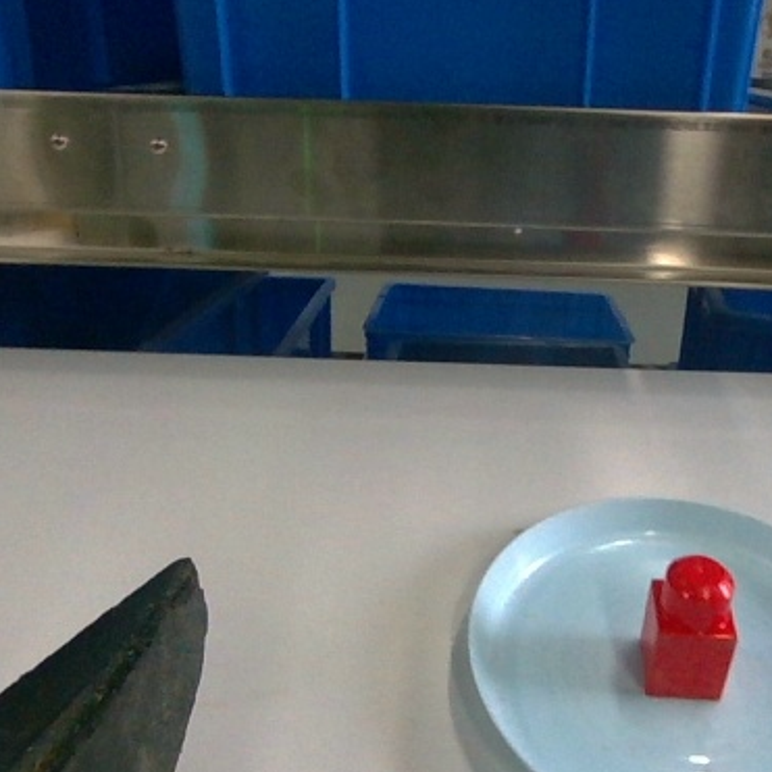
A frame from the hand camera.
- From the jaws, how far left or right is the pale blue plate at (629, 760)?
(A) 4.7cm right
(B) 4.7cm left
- A
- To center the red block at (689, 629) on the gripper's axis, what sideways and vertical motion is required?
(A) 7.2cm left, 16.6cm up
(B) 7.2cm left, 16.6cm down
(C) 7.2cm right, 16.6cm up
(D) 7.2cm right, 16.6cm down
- D
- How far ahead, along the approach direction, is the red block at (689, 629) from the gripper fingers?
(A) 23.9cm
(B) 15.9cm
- B
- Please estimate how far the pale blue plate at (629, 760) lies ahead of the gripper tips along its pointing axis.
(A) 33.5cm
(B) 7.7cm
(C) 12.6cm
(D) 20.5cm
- C
